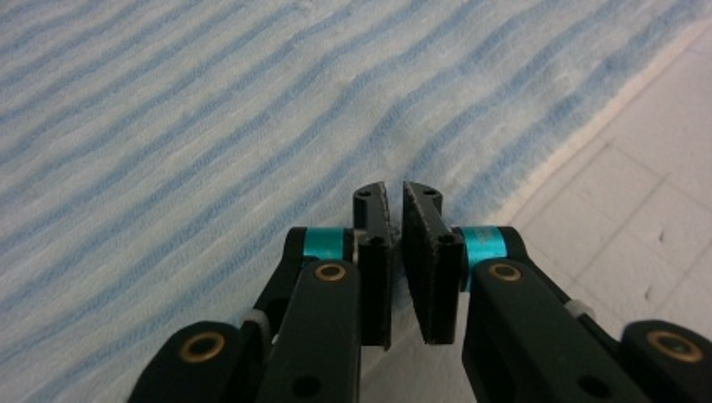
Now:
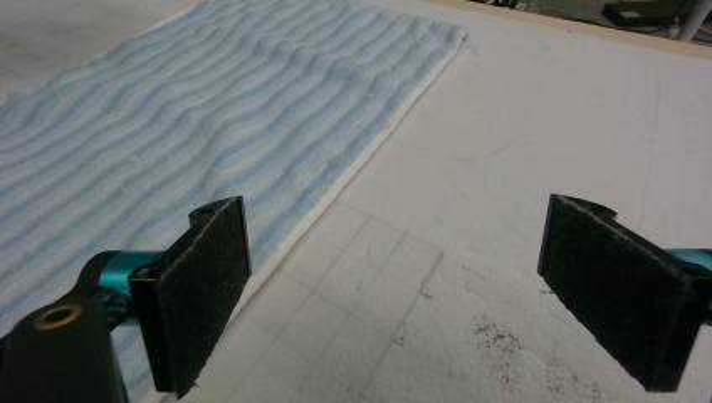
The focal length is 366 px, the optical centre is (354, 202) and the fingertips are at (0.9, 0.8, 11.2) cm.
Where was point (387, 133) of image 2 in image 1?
[697, 31]
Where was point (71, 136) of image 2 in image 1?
out of view
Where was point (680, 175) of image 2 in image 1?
out of view
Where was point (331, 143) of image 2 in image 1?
[608, 27]
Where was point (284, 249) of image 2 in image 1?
[536, 181]
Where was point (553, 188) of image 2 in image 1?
out of view
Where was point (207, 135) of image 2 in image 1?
out of view
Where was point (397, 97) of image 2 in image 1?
out of view
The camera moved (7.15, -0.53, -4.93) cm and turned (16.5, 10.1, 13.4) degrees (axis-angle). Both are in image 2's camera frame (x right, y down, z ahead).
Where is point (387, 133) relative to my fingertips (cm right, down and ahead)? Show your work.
Same point in image 1: (697, 31)
Lens distortion: small
Corrected for the turn = (697, 31) rotated by (-16.5, -10.1, -13.4) degrees = (541, 107)
Shift in x = 541 − 387 = 154 px
Pixels from centre = 541 − 354 = 187 px
Depth = (focal length × move right − pixels from centre × move ahead) / shift = (366 × 7.15 − 187 × (-4.93)) / 154 = (2616.9 − (-921.91)) / 154 = 3538.81 / 154 = 23.0 cm
Right of the camera = (x − centre x) × depth / focal length = (387 − 354) × 23.0 / 366 = 2.1 cm
Down from the camera = (y − centre y) × depth / focal length = (133 − 202) × 23.0 / 366 = -4.3 cm
From the fingertips = (right, down, depth) − fingertips = (2.1, -4.3, 23.0) − (0.9, 0.8, 11.2) = (1.2, -5.1, 11.8) cm
If I closed now, would that point be between the fingertips? no
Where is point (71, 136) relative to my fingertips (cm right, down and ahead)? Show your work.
Same point in image 1: out of view, so can't triangulate
Estimated depth ≈ 23.3 cm
Right of the camera ≈ -18.3 cm
Down from the camera ≈ -4.2 cm
From the fingertips = (right, down, depth) − fingertips = (-18.3, -4.2, 23.3) − (0.9, 0.8, 11.2) = (-19.2, -5.0, 12.1) cm
If I closed now, would that point be between the fingertips? no
